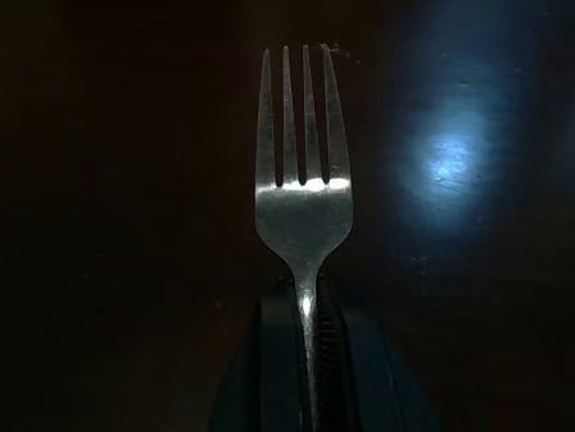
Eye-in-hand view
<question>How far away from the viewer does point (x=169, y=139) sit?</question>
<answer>Around 25.9 centimetres.</answer>
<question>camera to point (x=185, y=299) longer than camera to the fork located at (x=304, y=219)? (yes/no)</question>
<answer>Yes.</answer>
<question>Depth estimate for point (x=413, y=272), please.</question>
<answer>Around 20.3 centimetres.</answer>
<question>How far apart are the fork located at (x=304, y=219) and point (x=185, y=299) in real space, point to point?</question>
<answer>Around 8.7 centimetres.</answer>
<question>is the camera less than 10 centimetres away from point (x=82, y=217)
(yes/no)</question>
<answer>No.</answer>
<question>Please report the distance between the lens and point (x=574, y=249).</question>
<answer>Around 21.6 centimetres.</answer>
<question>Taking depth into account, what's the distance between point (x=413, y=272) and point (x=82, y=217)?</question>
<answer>Around 14.1 centimetres.</answer>
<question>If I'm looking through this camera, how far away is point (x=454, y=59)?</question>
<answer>Around 33.3 centimetres.</answer>
